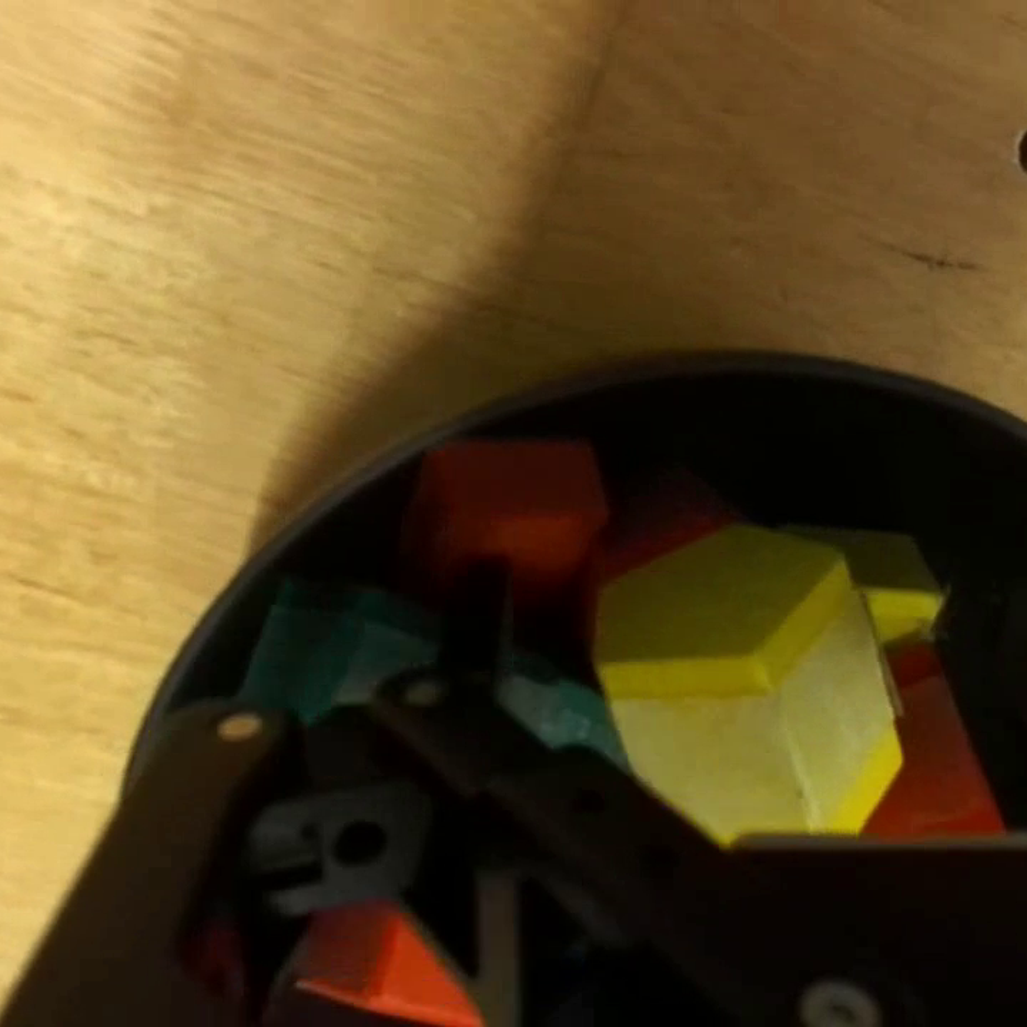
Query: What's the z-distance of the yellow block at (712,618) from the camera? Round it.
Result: 6 inches or so.
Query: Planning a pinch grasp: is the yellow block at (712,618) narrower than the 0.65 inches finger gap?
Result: No.
